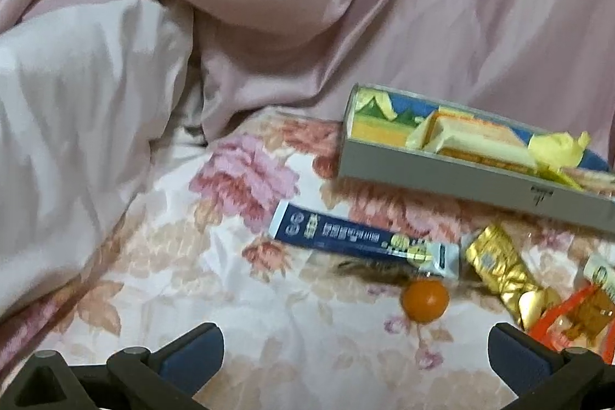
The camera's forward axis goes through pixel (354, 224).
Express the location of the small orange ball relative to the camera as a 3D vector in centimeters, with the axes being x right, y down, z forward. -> (5.1, 5.3, 30.1)
